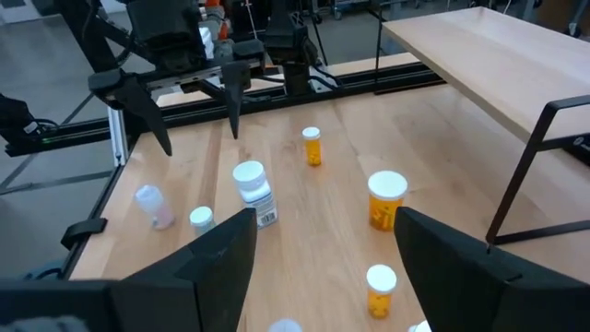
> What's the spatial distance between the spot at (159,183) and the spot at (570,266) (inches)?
around 22.2 in
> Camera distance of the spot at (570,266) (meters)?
around 0.312 m
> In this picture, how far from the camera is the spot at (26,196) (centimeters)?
around 194.8 cm
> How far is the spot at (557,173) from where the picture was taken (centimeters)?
around 41.1 cm
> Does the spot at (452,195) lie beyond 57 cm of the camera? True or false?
false
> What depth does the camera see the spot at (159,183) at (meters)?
around 0.505 m
